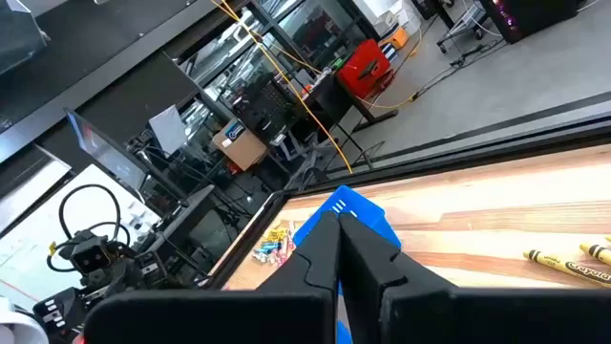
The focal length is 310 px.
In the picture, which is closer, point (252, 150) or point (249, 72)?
point (252, 150)

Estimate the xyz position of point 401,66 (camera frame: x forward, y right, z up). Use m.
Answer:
(4.300, 1.250, 1.461)

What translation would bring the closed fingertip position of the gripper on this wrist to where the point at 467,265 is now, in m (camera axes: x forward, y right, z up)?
(0.176, 0.134, -0.068)

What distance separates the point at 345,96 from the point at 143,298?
3.533 m

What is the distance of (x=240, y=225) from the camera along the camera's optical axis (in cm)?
374.3

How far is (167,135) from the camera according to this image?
2945 millimetres

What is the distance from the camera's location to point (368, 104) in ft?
12.972

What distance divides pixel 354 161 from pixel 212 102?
173.2 centimetres

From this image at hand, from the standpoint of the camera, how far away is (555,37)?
6.771ft

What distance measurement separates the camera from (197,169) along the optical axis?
11.296ft

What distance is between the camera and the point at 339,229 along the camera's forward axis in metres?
0.089

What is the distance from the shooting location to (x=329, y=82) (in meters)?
2.920

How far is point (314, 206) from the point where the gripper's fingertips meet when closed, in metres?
0.551

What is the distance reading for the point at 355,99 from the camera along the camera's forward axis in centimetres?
336.0

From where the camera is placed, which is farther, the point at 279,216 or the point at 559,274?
the point at 279,216

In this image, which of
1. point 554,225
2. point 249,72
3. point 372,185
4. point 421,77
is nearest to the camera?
point 554,225

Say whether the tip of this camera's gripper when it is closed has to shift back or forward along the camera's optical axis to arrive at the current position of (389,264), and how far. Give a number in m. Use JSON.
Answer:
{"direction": "back", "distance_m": 0.041}

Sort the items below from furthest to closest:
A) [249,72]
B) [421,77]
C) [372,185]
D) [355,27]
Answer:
1. [355,27]
2. [249,72]
3. [421,77]
4. [372,185]

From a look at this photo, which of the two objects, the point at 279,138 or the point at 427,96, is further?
the point at 427,96

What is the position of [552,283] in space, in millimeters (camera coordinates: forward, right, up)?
(223, 175, -81)

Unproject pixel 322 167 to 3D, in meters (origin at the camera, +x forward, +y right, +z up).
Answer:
(3.577, 0.122, 0.043)

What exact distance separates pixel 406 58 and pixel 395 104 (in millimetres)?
1433

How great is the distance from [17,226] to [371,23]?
501.9 cm

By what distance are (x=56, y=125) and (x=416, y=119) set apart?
3150 mm

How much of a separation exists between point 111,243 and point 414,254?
517 mm

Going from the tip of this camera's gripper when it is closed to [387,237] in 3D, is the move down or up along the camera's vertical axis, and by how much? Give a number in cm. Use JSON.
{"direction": "down", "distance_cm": 5.4}

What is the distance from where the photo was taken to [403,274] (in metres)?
0.063
